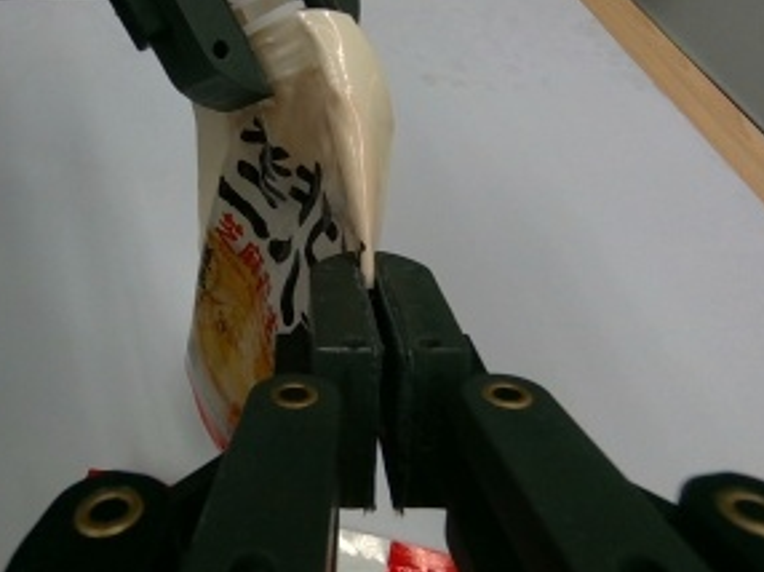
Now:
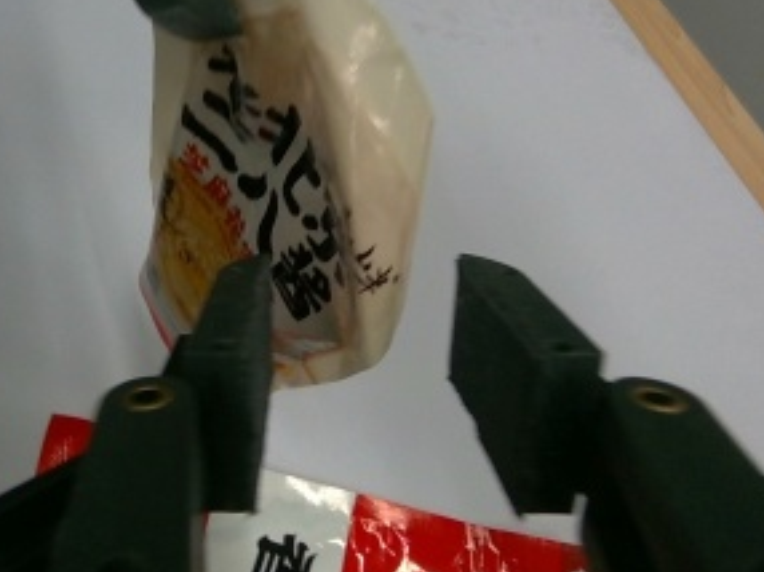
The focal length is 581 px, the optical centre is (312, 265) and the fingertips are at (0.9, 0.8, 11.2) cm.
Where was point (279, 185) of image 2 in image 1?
[302, 244]
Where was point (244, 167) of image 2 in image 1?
[274, 232]
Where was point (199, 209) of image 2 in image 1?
[234, 277]
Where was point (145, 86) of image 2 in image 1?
[189, 161]
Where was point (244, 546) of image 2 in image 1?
out of view
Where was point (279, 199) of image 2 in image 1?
[301, 258]
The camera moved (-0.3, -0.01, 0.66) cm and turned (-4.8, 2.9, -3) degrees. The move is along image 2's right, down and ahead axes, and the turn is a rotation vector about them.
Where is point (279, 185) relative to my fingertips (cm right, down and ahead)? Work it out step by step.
In image 1: (302, 244)
Lens distortion: small
With the camera's turn undone = (302, 244) rotated by (4.8, -2.9, 3) degrees = (275, 194)
Shift in y = 194 - 185 = 9 px, too small to triangulate
Estimated depth ≈ 10.4 cm
Right of the camera = (x - centre x) · depth / focal length = (279 - 312) · 10.4 / 581 = -0.6 cm
Down from the camera = (y - centre y) · depth / focal length = (185 - 265) · 10.4 / 581 = -1.4 cm
From the fingertips = (right, down, depth) - fingertips = (-0.6, -1.4, 10.4) - (0.9, 0.8, 11.2) = (-1.5, -2.2, -0.8) cm
Between the fingers? no
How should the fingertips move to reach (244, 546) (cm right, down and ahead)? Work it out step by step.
In image 1: out of view, so can't triangulate
Estimated depth ≈ 21.6 cm
Right of the camera = (x - centre x) · depth / focal length = (244 - 312) · 21.6 / 581 = -2.5 cm
Down from the camera = (y - centre y) · depth / focal length = (546 - 265) · 21.6 / 581 = 10.4 cm
From the fingertips = (right, down, depth) - fingertips = (-2.5, 10.4, 21.6) - (0.9, 0.8, 11.2) = (-3.4, 9.6, 10.4) cm
Between the fingers? no
